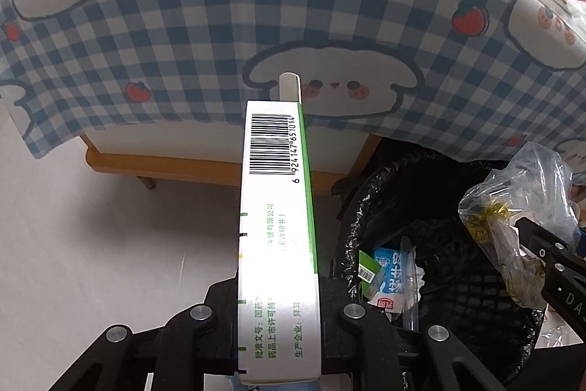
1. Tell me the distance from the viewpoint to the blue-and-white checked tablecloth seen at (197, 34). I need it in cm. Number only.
15.2
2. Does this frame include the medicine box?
yes
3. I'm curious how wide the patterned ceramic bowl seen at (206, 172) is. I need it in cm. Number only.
not in this picture
